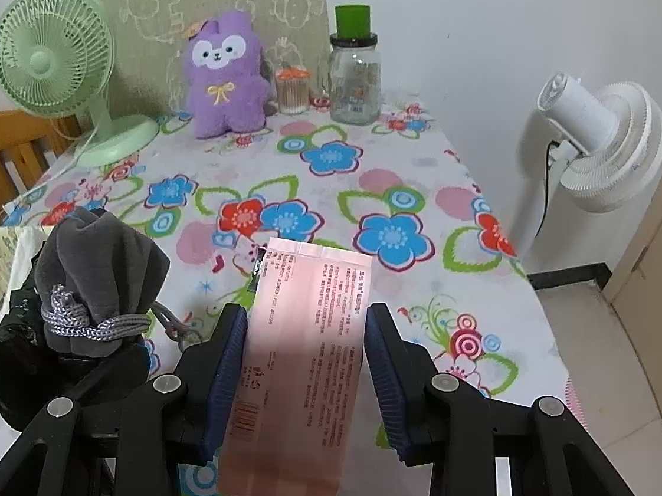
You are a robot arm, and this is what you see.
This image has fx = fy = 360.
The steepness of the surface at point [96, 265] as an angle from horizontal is 68°.
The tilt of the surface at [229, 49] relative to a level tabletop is 41°.
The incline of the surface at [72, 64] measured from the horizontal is 82°.
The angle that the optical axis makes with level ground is 44°.
